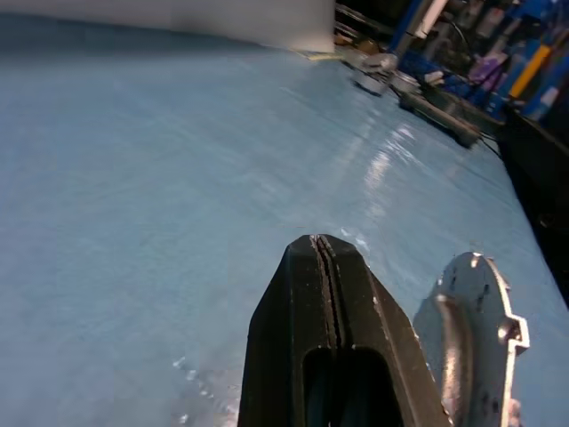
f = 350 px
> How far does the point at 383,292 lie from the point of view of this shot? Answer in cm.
It's 7.4 cm away.
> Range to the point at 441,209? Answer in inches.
Somewhere near 17.8 in.
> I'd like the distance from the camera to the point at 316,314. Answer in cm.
Around 6.6 cm.
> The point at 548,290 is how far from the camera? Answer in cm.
It's 39.7 cm away.
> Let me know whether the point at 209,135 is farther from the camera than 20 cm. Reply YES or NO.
YES
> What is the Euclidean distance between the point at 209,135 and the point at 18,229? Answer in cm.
Approximately 21.3 cm.
